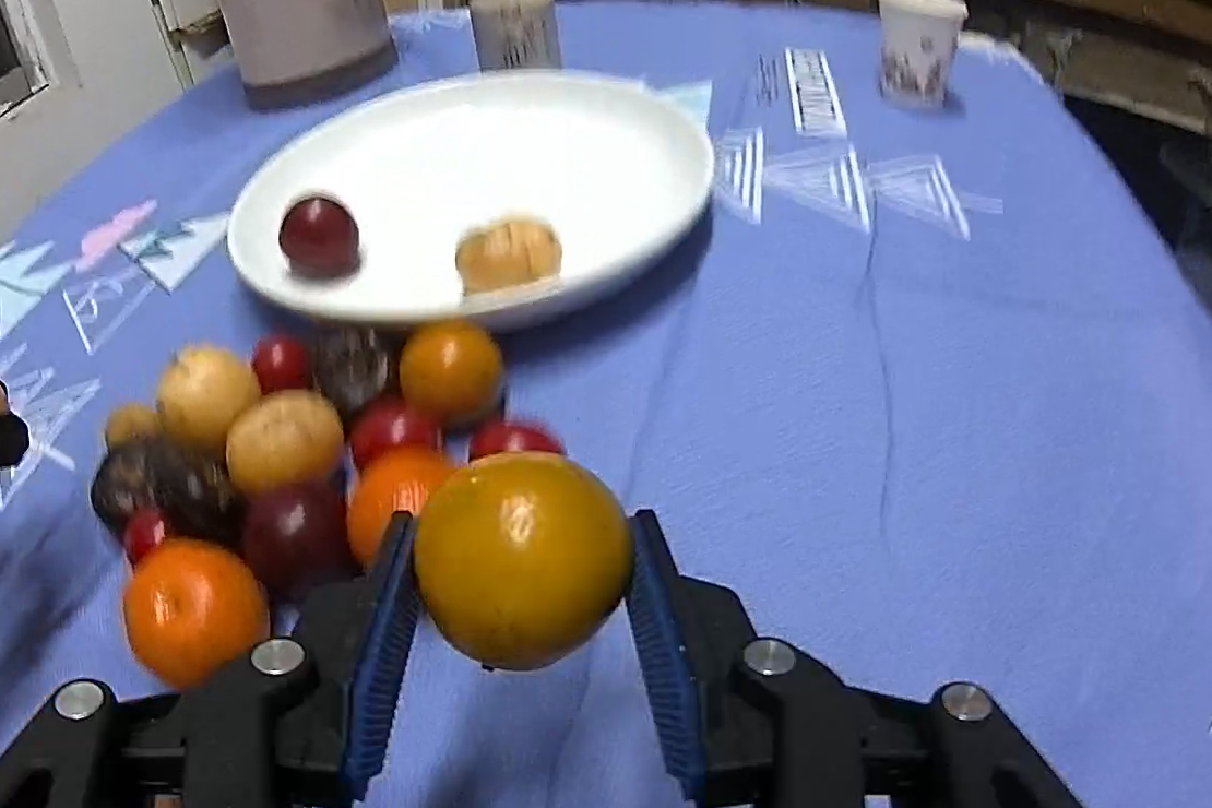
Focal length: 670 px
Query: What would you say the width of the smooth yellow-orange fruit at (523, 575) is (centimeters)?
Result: approximately 3.6 centimeters
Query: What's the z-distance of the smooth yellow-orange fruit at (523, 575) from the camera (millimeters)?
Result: approximately 96 millimeters
